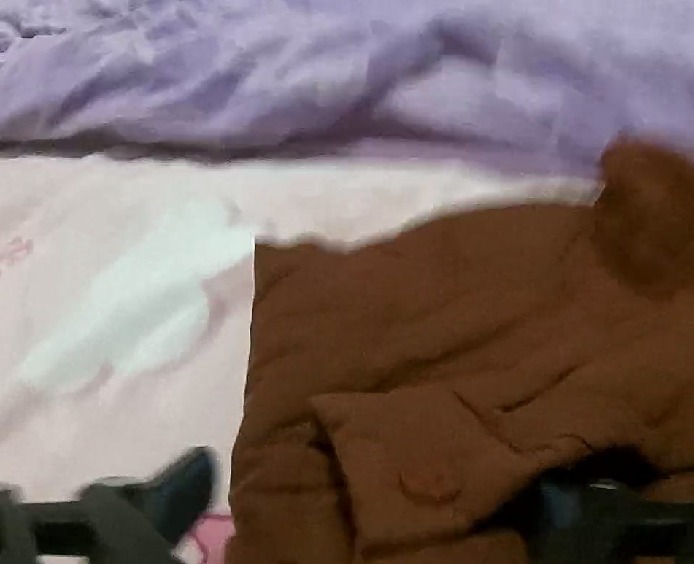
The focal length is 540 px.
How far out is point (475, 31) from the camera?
356 millimetres

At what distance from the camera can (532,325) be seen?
0.209 metres

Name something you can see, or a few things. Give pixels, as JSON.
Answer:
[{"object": "brown garment", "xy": [604, 358]}]

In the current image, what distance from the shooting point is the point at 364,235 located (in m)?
0.295

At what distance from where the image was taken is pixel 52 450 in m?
0.202

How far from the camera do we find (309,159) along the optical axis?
0.358m

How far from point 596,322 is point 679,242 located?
79 millimetres

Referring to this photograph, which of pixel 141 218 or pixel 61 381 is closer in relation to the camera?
pixel 61 381

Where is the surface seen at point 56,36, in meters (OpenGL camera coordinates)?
(-0.251, 0.217, -0.389)

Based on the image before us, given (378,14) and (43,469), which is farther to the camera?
(378,14)

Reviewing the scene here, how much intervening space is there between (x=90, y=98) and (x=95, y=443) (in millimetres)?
271

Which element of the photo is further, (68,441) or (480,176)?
(480,176)

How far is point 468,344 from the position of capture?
0.197 meters

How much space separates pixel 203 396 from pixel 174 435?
2.2 centimetres

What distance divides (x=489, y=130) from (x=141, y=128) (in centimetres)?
23.8

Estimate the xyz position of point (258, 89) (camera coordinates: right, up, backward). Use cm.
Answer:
(-6.0, 13.1, -35.2)

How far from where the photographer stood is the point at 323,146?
0.362m

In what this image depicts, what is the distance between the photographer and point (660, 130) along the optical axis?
0.332 meters
